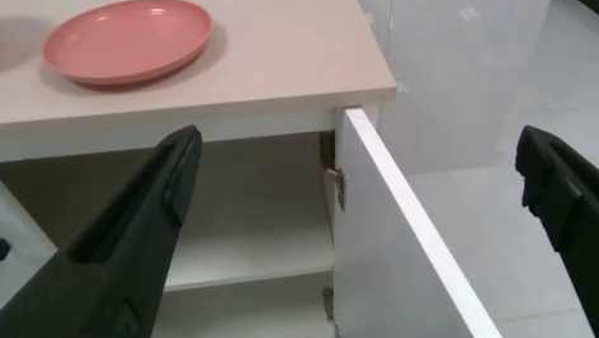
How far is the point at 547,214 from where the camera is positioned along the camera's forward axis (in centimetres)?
10.5

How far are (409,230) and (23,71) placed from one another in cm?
40.6

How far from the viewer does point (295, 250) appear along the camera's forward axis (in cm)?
67.7

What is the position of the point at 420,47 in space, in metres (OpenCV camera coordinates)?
(0.312, -0.312, 1.035)

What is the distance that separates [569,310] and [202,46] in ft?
3.357

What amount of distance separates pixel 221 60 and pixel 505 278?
92.3cm

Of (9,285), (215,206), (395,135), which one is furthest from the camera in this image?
(395,135)

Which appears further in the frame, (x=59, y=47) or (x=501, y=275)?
(x=501, y=275)

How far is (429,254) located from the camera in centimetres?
28.8

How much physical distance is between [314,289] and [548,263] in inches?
24.61

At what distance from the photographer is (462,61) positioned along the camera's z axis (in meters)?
1.078

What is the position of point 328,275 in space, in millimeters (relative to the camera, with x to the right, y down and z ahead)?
(62, 227, 899)

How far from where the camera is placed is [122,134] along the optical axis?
0.401 m

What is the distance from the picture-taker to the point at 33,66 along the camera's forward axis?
43.7cm

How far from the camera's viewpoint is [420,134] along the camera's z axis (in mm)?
1258

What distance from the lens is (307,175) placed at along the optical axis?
76.9cm

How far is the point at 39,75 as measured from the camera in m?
0.425

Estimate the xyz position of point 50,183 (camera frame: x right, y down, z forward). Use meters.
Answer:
(-0.449, 0.025, 0.786)

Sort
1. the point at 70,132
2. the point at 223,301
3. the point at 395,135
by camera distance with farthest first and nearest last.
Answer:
the point at 395,135, the point at 223,301, the point at 70,132

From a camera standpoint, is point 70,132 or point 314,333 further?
point 314,333

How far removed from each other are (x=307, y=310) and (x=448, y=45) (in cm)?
73.3

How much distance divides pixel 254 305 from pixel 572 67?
4.813 feet
